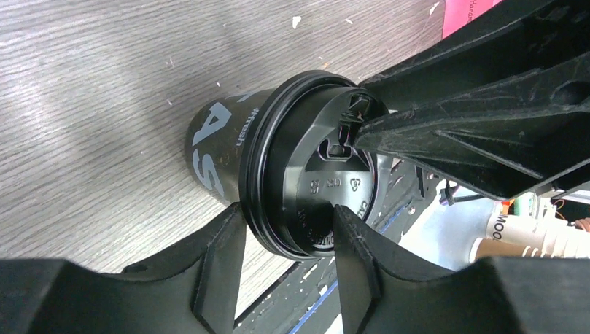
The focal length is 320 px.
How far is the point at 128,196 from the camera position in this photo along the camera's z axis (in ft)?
0.58

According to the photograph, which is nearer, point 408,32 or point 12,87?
point 12,87

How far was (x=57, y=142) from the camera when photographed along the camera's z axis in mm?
151

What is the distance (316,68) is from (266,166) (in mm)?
158

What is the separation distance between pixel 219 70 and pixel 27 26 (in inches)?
3.77

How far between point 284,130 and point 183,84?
9.2cm

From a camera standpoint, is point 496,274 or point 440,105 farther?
point 440,105

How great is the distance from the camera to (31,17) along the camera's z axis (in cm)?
13.7

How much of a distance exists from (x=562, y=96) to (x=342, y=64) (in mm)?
200

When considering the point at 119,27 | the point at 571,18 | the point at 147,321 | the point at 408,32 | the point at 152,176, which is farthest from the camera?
the point at 408,32

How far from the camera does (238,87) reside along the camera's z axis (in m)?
0.21

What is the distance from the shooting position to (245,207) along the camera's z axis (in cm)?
13.4

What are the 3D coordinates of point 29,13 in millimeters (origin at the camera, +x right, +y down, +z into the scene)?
(-116, -67, 136)

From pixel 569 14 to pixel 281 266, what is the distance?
245 millimetres

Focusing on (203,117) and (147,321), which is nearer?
(147,321)

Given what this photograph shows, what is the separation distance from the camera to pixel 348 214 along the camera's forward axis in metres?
0.13

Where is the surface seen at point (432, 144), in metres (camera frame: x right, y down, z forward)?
(0.062, -0.010, 0.142)

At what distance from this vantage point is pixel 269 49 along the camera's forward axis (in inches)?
8.93

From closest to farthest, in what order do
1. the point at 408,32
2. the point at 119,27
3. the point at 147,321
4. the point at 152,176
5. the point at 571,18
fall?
the point at 147,321 → the point at 571,18 → the point at 119,27 → the point at 152,176 → the point at 408,32

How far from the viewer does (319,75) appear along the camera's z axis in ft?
0.46

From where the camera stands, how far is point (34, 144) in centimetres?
14.5

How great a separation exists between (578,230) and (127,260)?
2.668ft

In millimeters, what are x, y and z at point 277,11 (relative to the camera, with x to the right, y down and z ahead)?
(-13, -111, 226)
